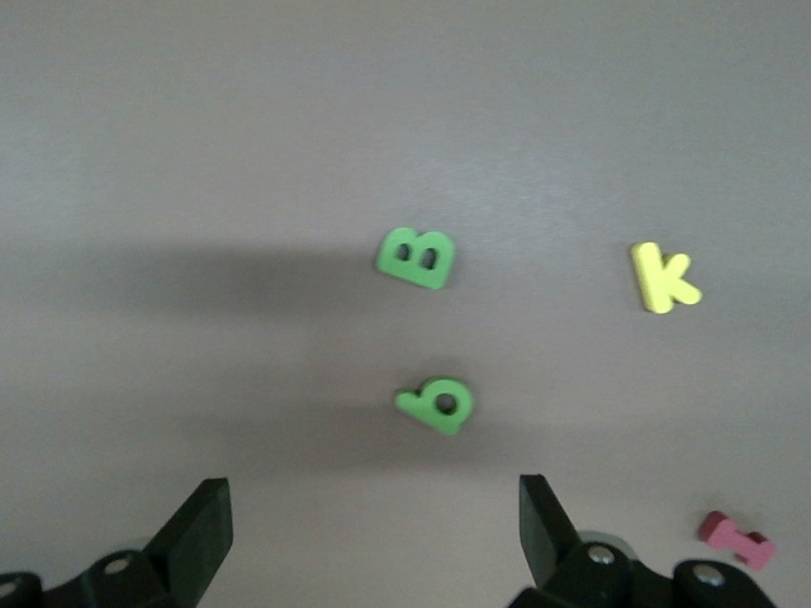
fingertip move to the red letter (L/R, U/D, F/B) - Right by 17.1 cm; down by 6.3 cm; forward by 6.4 cm
